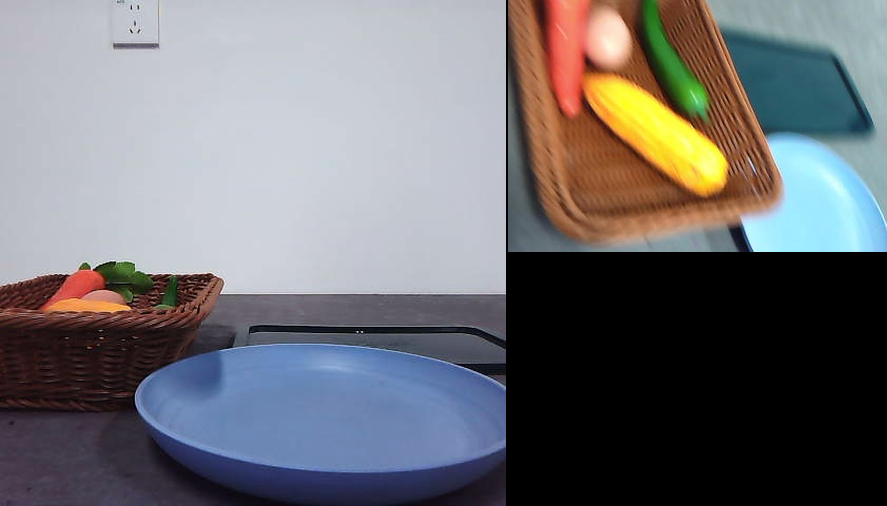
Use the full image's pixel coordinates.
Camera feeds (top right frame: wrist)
The span of the pinkish egg-like ball at pixel (608, 36) along its longest direction is 5.6 centimeters.
Between the green vegetable at pixel (673, 67) and the yellow corn at pixel (654, 133), the one lying at greater depth is the green vegetable.
For the pinkish egg-like ball at pixel (608, 36), the width is 3.9 centimeters.
The brown wicker basket at pixel (546, 176) is at a depth of 24.7 centimeters.
Between the plate at pixel (827, 233) and the red-orange carrot at pixel (564, 32), the one more in the foreground is the red-orange carrot.
